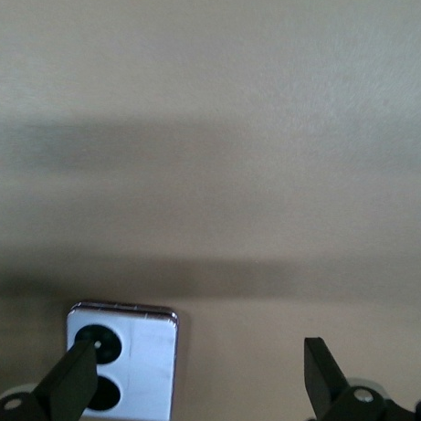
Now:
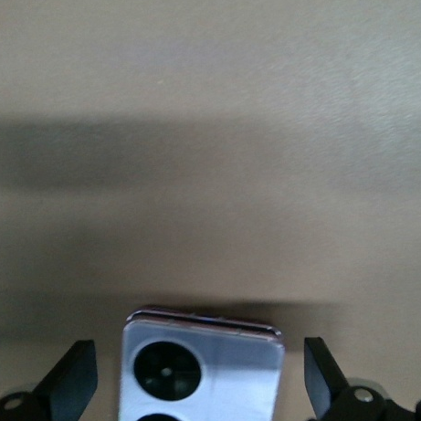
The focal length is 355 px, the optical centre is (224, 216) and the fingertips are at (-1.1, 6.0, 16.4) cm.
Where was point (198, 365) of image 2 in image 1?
[119, 339]
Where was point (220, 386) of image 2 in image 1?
[135, 353]
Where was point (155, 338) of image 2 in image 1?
[88, 322]
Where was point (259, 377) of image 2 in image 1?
[162, 346]
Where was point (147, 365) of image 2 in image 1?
[84, 341]
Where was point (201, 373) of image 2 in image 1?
[121, 345]
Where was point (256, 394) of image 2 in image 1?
[160, 358]
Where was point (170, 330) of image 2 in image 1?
[98, 316]
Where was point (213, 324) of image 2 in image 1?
[129, 312]
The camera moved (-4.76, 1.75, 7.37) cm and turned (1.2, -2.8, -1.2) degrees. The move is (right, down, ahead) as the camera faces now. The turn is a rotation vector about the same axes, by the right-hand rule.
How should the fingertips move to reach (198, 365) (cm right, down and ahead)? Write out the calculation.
Match in image 1: (119, 339)
Lens distortion: small
With the camera's turn undone = (119, 339) rotated by (-1.2, 2.8, 1.2) degrees = (134, 344)
Shift in x = 134 - 198 = -64 px
Pixels from centre = 134 - 224 = -90 px
Depth = (focal length · move right - pixels from centre · move ahead) / shift = (355 · (-4.76) - (-90) · 7.37) / (-64) = (-1689.8 - (-663.3)) / (-64) = -1026.5 / (-64) = 16.0 cm
Right of the camera = (x - centre x) · depth / focal length = (198 - 224) · 16.0 / 355 = -1.2 cm
Down from the camera = (y - centre y) · depth / focal length = (365 - 216) · 16.0 / 355 = 6.7 cm
Offset = (right, down, depth) - fingertips = (-1.2, 6.7, 16.0) - (-1.1, 6.0, 16.4) = (-0.1, 0.7, -0.4) cm
Would the fingertips close on that exact spot? yes
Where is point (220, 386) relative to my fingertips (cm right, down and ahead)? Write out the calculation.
Match in image 1: (135, 353)
Lens distortion: small
With the camera's turn undone = (135, 353) rotated by (-1.2, 2.8, 1.2) degrees = (150, 358)
Shift in x = 150 - 220 = -70 px
Pixels from centre = 150 - 224 = -74 px
Depth = (focal length · move right - pixels from centre · move ahead) / shift = (355 · (-4.76) - (-74) · 7.37) / (-70) = (-1689.8 - (-545.38)) / (-70) = -1144.42 / (-70) = 16.3 cm
Right of the camera = (x - centre x) · depth / focal length = (220 - 224) · 16.3 / 355 = -0.2 cm
Down from the camera = (y - centre y) · depth / focal length = (386 - 216) · 16.3 / 355 = 7.8 cm
Offset = (right, down, depth) - fingertips = (-0.2, 7.8, 16.3) - (-1.1, 6.0, 16.4) = (0.9, 1.8, -0.1) cm
Would the fingertips close on that exact spot? no
